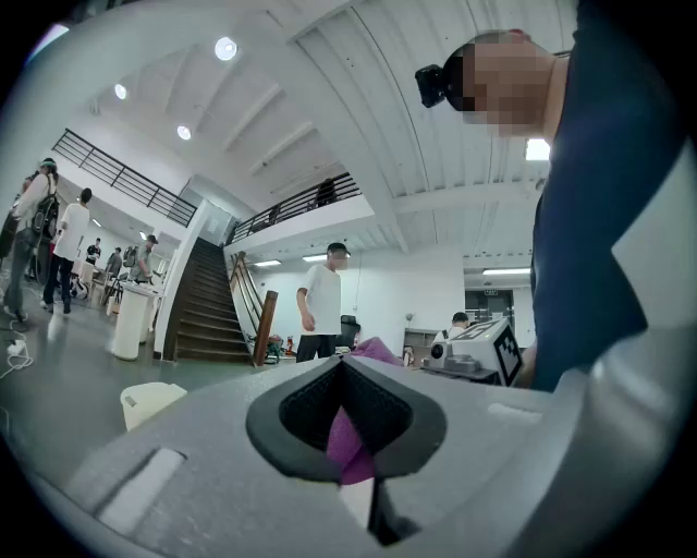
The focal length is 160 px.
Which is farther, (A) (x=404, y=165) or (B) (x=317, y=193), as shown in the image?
(B) (x=317, y=193)

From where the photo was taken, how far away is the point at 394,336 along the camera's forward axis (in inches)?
102.87

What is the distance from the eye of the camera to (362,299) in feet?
10.350

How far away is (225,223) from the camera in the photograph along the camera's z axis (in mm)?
6367

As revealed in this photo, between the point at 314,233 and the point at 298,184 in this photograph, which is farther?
the point at 298,184

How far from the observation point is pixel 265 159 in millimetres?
4900

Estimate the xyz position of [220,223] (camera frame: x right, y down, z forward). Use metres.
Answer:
(-5.653, -2.409, 6.147)

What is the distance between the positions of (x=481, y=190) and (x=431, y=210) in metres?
0.726

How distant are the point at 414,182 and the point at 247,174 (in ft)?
22.204

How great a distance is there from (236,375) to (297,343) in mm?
1913

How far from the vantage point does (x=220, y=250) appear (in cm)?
477.4

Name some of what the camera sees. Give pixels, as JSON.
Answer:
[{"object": "bin", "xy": [148, 402]}]

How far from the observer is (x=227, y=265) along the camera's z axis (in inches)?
170.80

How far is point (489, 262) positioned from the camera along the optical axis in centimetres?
293.9

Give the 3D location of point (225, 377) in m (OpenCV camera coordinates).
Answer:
(-1.456, 1.210, 1.544)

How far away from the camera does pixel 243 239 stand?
4.058 metres

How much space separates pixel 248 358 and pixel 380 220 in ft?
9.659
